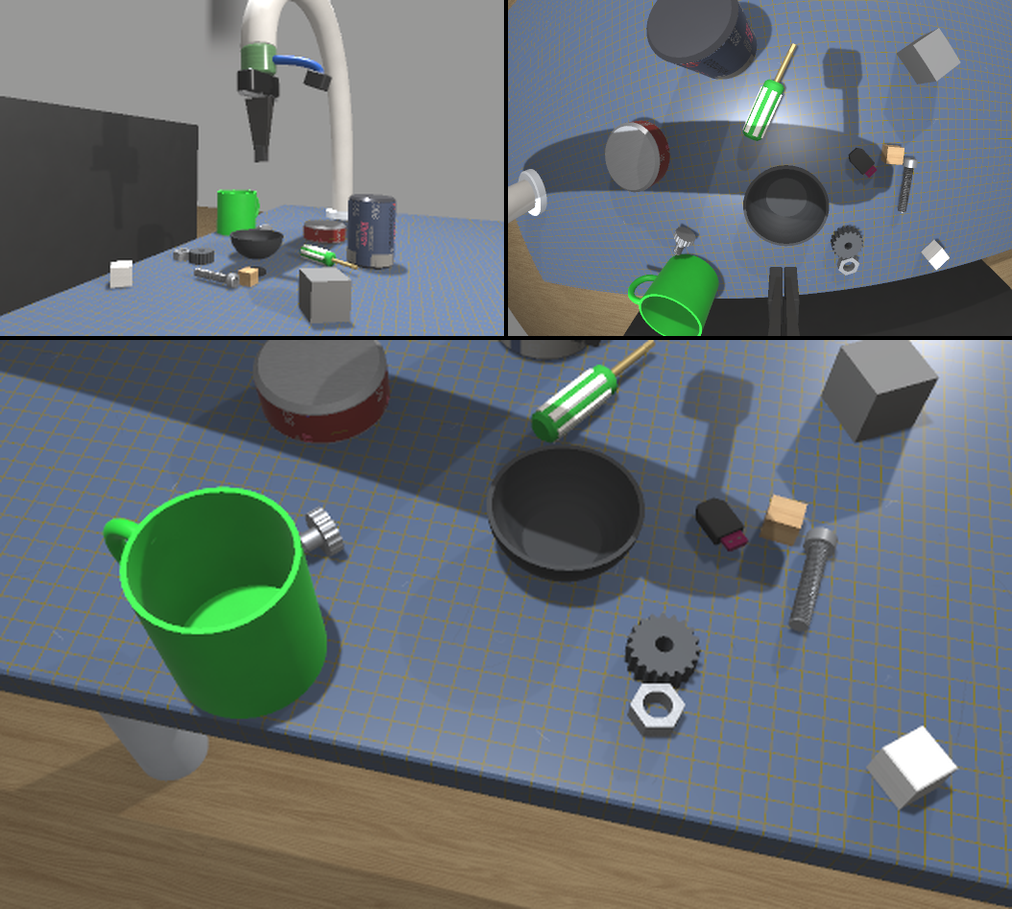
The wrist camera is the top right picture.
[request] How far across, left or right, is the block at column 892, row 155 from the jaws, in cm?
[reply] right by 12.2
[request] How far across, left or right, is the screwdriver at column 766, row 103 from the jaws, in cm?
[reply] left by 1.6
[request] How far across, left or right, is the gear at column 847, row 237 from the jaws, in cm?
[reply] right by 7.8
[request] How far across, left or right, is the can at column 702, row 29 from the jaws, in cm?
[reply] left by 5.6
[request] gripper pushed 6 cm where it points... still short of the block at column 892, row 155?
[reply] yes
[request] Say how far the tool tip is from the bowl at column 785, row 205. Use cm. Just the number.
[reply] 15.9
